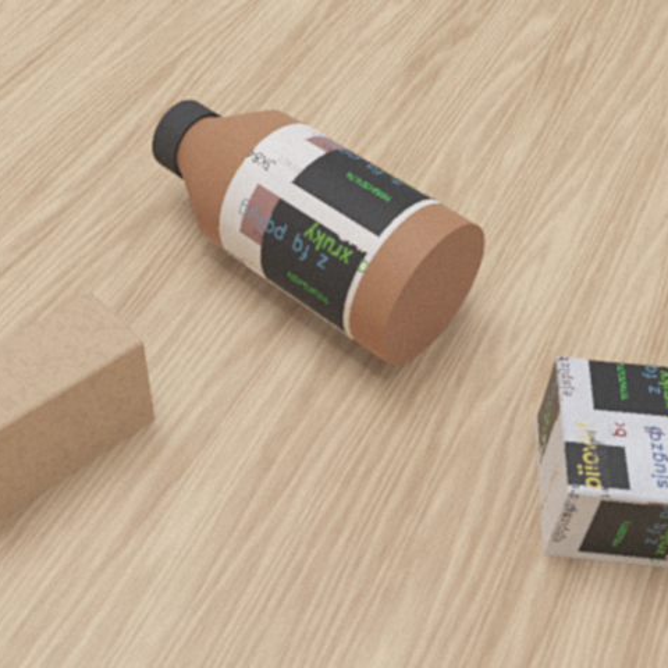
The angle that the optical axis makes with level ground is 48 degrees.
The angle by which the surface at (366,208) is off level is 14 degrees.
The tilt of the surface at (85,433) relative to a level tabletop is 90 degrees.
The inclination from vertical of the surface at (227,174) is 44 degrees.
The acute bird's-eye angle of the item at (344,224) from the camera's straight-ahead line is 51 degrees.
